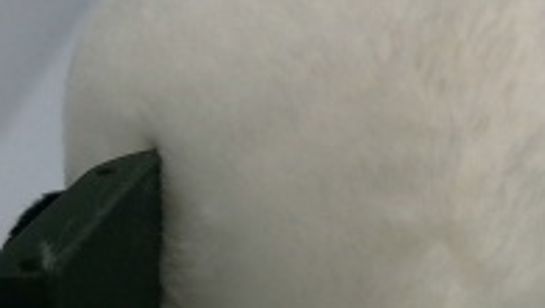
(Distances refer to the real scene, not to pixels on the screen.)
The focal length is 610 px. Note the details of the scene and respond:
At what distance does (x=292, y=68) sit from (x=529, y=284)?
0.146 feet

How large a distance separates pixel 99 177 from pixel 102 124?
0.60 inches

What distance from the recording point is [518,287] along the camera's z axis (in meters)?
0.08

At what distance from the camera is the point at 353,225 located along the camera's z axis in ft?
0.28

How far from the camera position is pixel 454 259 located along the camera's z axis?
0.268ft

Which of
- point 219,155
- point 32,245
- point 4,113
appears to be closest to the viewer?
point 32,245

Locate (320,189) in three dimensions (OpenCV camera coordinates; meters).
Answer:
(0.007, 0.005, 0.085)

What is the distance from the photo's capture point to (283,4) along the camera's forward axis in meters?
0.09

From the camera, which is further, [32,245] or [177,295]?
[177,295]

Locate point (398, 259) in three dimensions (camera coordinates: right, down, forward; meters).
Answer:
(0.018, 0.015, 0.083)

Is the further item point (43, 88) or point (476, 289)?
point (43, 88)

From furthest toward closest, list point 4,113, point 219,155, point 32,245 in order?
point 4,113, point 219,155, point 32,245

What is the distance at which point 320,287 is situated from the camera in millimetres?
85

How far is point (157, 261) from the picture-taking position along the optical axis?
95 mm

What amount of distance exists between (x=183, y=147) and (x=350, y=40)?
0.097 ft

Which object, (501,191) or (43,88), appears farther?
(43,88)

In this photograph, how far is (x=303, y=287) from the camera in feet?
0.28

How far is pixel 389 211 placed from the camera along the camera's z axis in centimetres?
8.3

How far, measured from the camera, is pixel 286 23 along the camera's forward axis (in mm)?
86

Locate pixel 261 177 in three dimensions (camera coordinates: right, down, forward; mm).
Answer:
(-1, 3, 88)

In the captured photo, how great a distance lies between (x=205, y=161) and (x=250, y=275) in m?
0.02

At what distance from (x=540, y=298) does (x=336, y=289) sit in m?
0.03

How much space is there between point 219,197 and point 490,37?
0.04 m
